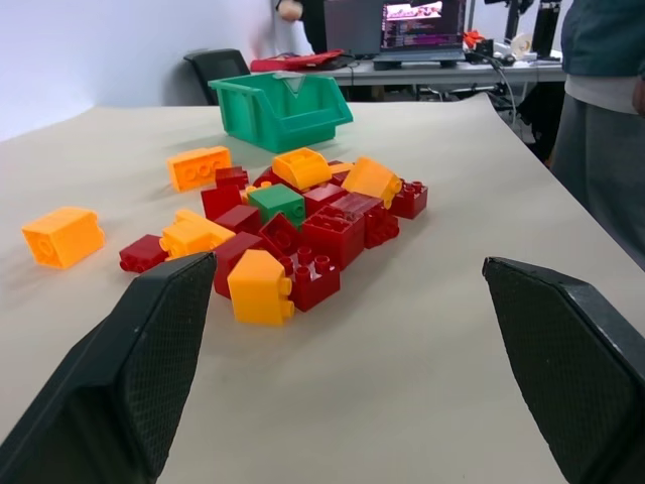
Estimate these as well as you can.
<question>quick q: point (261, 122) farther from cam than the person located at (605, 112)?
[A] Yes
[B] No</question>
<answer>[B]</answer>
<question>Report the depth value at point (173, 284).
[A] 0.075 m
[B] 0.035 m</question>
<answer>[A]</answer>
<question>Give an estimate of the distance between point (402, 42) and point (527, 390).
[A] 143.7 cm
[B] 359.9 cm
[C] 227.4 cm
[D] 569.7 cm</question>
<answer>[A]</answer>
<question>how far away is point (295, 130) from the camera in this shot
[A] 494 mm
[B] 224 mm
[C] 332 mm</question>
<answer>[A]</answer>
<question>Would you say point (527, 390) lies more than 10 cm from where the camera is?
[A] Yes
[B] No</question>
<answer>[B]</answer>
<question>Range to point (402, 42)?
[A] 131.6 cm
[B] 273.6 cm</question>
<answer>[A]</answer>
